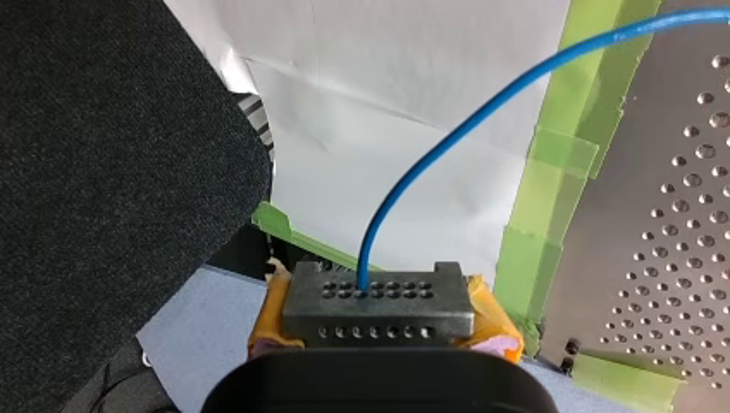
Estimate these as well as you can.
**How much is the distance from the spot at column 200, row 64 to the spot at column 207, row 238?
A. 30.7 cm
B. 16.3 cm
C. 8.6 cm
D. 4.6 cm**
B.

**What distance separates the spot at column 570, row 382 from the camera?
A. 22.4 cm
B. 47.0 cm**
B.

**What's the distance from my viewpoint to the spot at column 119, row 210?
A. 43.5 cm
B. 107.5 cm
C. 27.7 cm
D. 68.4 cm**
A.

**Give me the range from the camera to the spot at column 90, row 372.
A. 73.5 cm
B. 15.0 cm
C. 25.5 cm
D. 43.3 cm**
D.

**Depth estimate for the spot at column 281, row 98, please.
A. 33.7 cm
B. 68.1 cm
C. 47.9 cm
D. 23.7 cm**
C.

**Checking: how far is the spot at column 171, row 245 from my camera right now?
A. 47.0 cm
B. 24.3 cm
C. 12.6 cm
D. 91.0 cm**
A.

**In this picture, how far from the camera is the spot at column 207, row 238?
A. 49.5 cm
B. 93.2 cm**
A.

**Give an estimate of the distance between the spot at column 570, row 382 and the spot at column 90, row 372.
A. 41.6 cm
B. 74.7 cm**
A.

